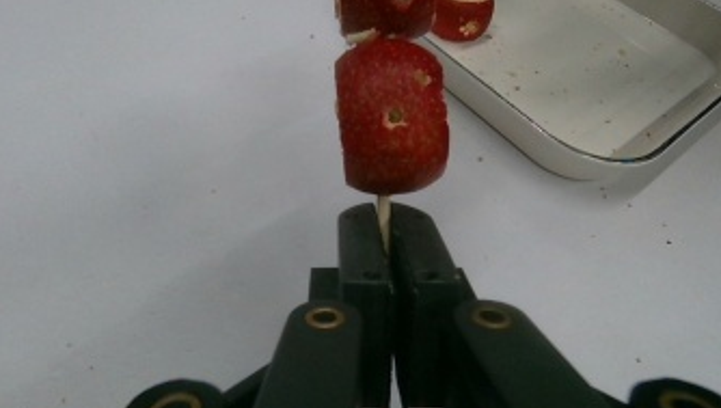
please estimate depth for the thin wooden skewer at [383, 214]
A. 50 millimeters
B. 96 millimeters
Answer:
B
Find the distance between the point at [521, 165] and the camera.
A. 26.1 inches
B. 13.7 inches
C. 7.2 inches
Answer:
C
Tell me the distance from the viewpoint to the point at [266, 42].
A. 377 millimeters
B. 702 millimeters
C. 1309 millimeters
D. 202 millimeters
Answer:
D
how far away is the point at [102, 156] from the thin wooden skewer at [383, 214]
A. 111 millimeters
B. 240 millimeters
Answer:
A
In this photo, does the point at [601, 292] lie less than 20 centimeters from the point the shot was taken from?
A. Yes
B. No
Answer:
A
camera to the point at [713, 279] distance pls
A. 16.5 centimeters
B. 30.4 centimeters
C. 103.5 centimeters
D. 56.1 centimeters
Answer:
A
